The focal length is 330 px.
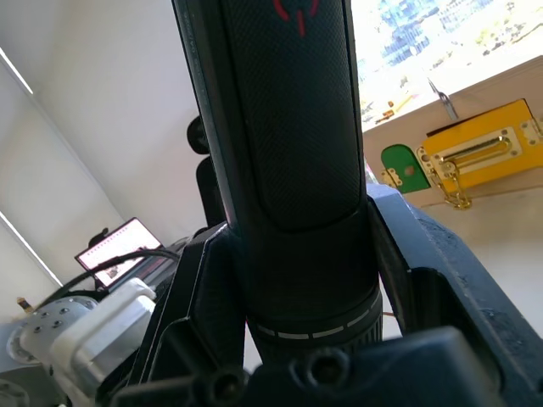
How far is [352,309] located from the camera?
0.258 ft

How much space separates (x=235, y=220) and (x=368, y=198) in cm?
3.2

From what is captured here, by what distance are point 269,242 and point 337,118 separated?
29 mm

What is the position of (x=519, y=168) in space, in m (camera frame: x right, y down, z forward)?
(0.258, -0.033, 0.341)

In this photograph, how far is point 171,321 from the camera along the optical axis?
6.1 cm

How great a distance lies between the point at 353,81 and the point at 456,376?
50 millimetres

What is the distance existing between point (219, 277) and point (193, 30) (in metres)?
0.050

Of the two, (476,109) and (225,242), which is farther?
(476,109)

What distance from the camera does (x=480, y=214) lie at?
1.171ft

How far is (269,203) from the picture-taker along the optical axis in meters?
0.066

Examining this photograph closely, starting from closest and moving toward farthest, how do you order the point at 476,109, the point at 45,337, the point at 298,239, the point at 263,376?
the point at 263,376, the point at 298,239, the point at 45,337, the point at 476,109

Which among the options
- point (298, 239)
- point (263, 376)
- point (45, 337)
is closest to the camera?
point (263, 376)

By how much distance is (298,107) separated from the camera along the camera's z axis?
0.060 metres

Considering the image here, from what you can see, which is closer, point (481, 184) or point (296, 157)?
point (296, 157)

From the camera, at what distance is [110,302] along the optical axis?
16.8 centimetres

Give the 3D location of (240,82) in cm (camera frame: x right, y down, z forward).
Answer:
(-0.5, -2.0, 5.8)

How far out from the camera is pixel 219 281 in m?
0.074

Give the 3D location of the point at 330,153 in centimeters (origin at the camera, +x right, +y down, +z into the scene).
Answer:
(1.1, -0.9, 6.4)

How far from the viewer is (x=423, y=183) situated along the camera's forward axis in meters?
0.415

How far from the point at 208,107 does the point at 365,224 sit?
42mm

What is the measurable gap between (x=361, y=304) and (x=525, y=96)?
33.7 cm

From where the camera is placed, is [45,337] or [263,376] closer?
[263,376]

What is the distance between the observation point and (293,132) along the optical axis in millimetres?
61
